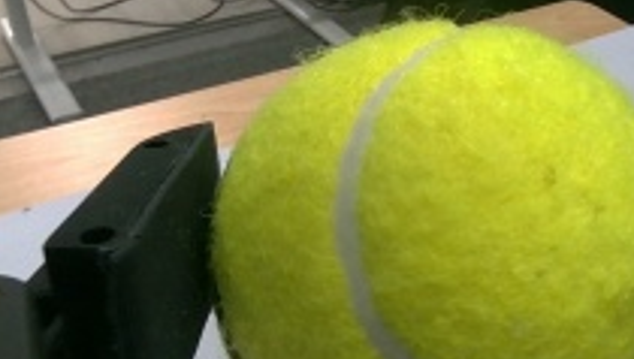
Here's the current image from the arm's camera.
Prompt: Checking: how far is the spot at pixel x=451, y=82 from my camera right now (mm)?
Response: 64 millimeters

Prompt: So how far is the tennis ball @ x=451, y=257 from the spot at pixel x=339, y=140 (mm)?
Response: 16 millimeters

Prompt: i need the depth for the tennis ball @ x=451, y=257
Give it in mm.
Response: 59 millimeters

